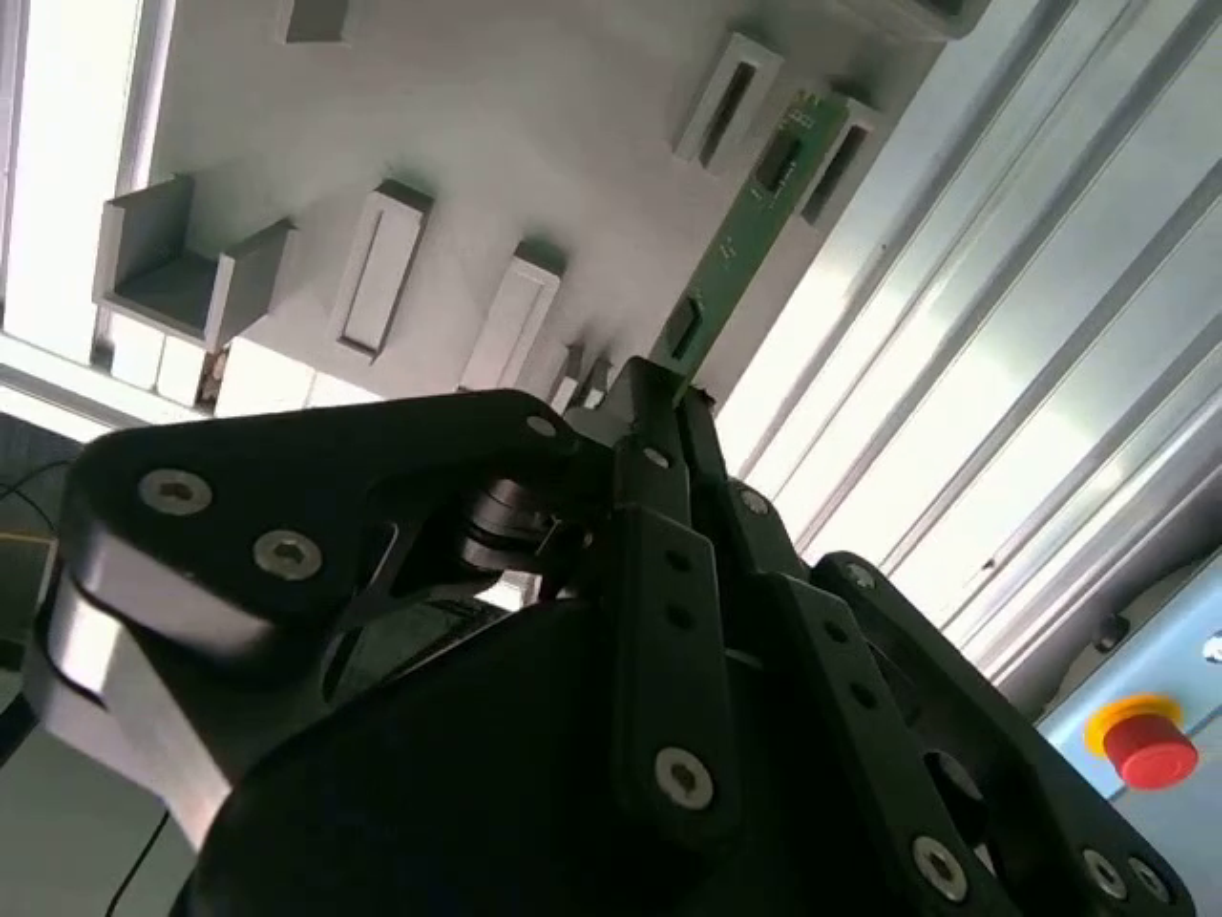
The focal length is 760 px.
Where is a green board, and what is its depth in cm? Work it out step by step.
Location: (804, 138)
Edges: (665, 366), (828, 99)
Apparent size = √((828 - 665)² + (366 - 99)²) = 313 px
Real size ≈ 6.1 cm
Depth = focal length · real size / apparent size = 760 · 6.1 / 313 = 14.8 cm
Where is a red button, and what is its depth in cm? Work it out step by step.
Location: (1152, 755)
Edges: (1119, 774), (1179, 729)
Apparent size = √((1179 - 1119)² + (774 - 729)²) = 75 px
Real size ≈ 2.8 cm
Depth = focal length · real size / apparent size = 760 · 2.8 / 75 = 28.4 cm
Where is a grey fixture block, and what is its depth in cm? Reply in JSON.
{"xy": [193, 297], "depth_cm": 24.0}
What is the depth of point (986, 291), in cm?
26.2
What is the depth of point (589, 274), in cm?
25.5
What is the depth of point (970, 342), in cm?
27.1
